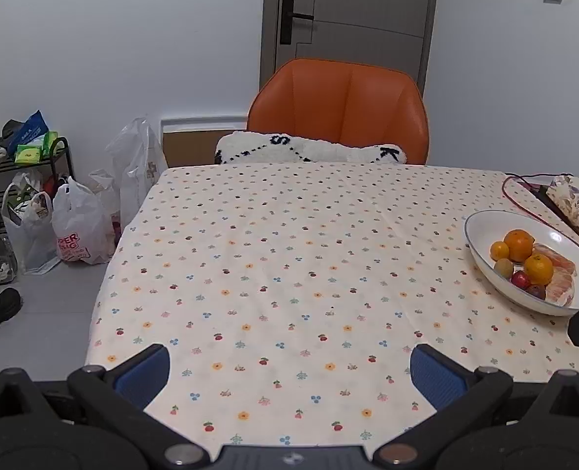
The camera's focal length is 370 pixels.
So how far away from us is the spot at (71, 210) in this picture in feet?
4.3 ft
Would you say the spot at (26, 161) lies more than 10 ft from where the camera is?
no
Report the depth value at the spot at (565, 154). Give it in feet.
3.1 ft
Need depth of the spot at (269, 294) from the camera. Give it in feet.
1.1 ft
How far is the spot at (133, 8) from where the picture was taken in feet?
4.5 ft
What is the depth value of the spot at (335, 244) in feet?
1.4 ft
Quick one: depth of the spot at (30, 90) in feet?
4.6 ft
